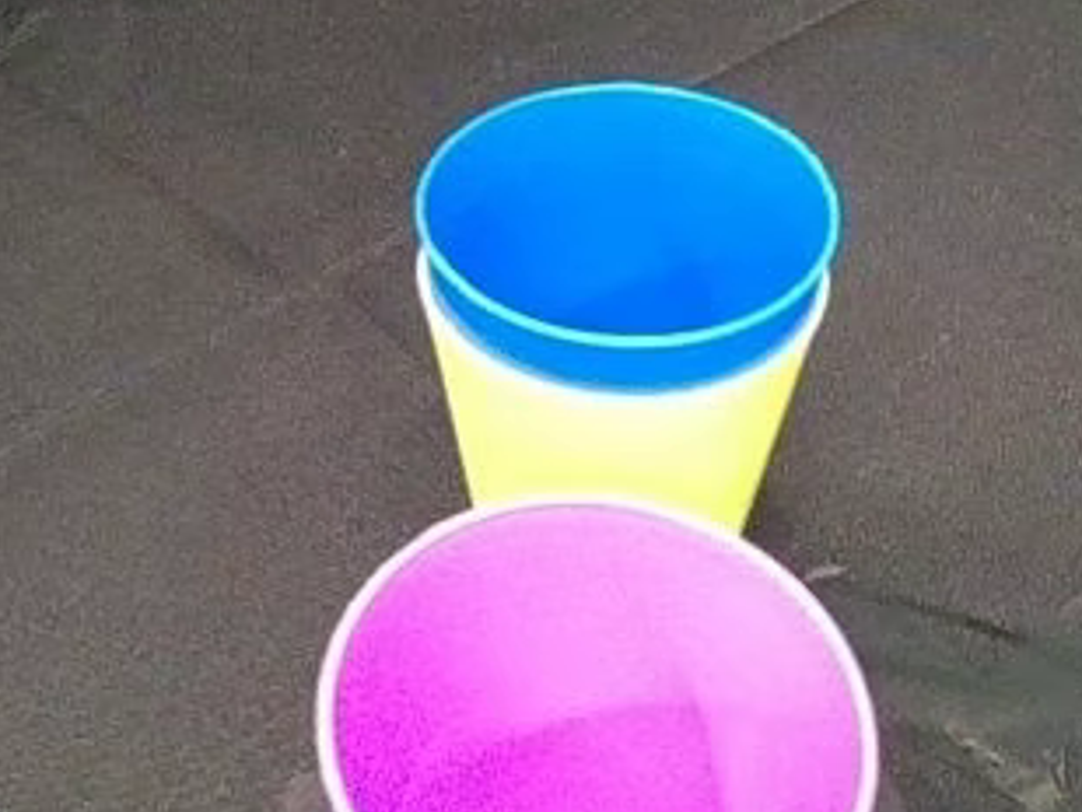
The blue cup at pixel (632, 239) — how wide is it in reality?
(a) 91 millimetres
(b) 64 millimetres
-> b
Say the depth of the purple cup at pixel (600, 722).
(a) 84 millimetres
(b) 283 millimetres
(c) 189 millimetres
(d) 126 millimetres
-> c
